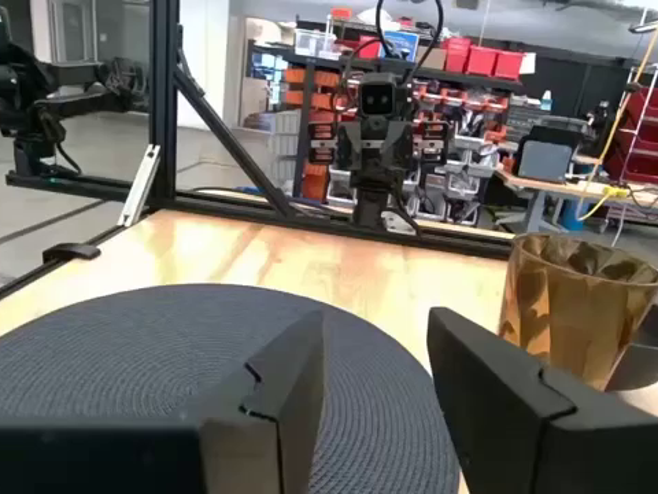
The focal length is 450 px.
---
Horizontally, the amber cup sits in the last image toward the right.
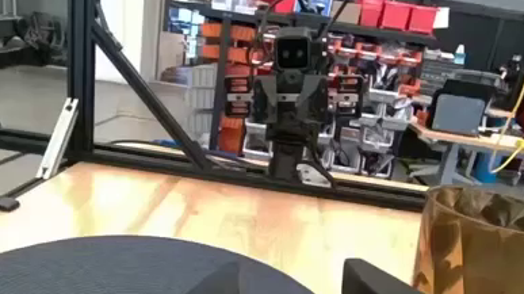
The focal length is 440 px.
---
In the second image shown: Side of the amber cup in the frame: right.
